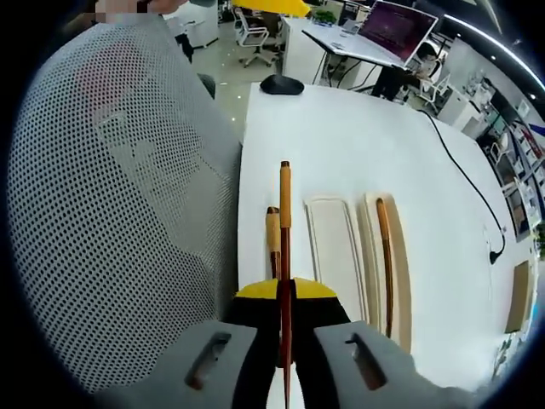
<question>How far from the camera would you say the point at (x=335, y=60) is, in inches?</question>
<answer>75 inches</answer>
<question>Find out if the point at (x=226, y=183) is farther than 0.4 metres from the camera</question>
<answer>no</answer>
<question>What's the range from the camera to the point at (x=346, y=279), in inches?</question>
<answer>7 inches</answer>
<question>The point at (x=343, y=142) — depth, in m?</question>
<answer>0.30 metres</answer>
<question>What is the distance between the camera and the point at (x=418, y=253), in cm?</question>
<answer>21 centimetres</answer>
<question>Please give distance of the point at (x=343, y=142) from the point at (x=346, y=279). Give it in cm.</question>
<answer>23 centimetres</answer>
